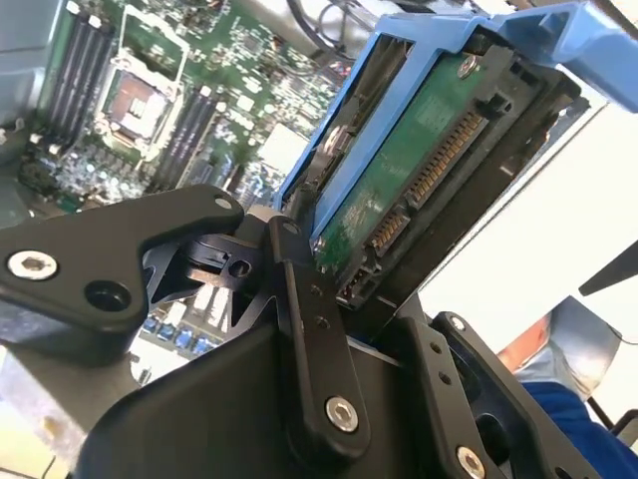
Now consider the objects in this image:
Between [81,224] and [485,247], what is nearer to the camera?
[81,224]

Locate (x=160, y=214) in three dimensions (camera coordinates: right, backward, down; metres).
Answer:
(-0.036, -0.092, -0.005)

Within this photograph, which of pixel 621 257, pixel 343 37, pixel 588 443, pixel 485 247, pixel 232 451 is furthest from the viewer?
pixel 588 443

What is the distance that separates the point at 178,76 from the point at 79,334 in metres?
0.40

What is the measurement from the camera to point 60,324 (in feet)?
0.20

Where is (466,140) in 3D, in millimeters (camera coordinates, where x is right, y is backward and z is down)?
(34, -90, -22)

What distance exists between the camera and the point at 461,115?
0.09 meters

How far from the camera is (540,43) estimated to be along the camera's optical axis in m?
0.08

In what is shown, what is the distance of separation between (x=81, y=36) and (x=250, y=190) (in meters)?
0.23

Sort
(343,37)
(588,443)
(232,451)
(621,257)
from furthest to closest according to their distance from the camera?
(588,443)
(621,257)
(343,37)
(232,451)

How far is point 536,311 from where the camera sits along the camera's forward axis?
1.952ft

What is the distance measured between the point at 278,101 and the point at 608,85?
0.39 meters

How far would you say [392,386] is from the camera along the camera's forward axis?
90mm

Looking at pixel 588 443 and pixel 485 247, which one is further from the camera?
pixel 588 443

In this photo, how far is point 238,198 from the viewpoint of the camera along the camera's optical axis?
0.48 m

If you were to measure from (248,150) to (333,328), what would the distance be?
396mm

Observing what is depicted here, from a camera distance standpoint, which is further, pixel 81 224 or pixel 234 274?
pixel 234 274

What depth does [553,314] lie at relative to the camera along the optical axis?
105.5 cm

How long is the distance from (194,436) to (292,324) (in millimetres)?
28

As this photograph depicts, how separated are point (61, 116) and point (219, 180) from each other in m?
0.19

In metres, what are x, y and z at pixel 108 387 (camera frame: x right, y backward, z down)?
(-0.034, -0.065, 0.025)

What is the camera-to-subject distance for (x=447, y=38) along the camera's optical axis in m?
0.10

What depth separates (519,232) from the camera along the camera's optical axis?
20.45 inches
